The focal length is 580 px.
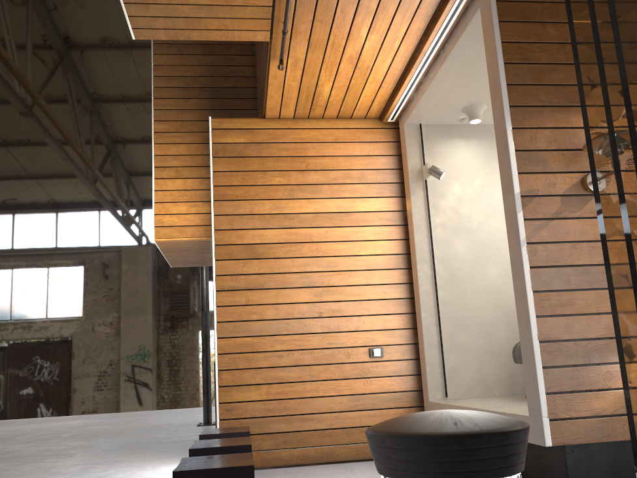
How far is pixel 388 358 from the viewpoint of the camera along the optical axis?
16.4 ft

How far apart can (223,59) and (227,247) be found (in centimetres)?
273

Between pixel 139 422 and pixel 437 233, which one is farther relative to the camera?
pixel 139 422

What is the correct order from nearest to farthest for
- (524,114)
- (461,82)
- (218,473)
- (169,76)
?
(218,473) → (524,114) → (461,82) → (169,76)

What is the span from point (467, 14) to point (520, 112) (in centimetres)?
90

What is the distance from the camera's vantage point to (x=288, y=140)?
5.32 meters

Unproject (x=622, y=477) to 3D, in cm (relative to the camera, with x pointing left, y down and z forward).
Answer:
(-166, 130, 312)

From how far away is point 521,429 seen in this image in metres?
0.88

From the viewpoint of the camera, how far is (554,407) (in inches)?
118

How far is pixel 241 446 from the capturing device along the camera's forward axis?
315cm

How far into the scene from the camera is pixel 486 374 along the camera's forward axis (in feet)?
16.0

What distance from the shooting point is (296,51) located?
429cm

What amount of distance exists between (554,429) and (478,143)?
3048 millimetres

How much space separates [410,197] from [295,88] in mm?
1369

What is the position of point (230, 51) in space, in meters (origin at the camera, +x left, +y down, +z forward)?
(1.01, -2.15, 6.75)

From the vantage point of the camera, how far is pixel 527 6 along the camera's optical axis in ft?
11.5

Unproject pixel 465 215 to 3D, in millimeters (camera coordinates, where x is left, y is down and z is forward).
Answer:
(-1314, -208, 5187)

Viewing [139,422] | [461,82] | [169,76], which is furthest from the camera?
[139,422]

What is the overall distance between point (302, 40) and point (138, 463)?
13.4 ft

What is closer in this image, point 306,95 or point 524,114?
point 524,114

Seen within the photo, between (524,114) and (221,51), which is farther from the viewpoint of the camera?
(221,51)

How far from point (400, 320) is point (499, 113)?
2235 mm

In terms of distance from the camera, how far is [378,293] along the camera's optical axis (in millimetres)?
5105
